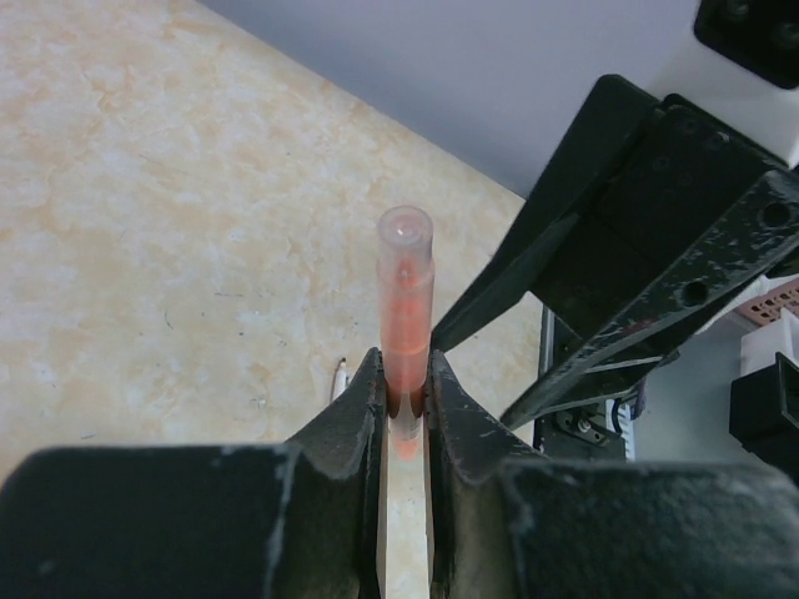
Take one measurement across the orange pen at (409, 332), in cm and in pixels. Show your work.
Actual size ≈ 1.1 cm
Edge pixels: (381, 332), (430, 332)
Size in the image = 430 - 381 = 49 px
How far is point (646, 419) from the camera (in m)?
0.59
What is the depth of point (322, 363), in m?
0.43
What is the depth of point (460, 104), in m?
0.70
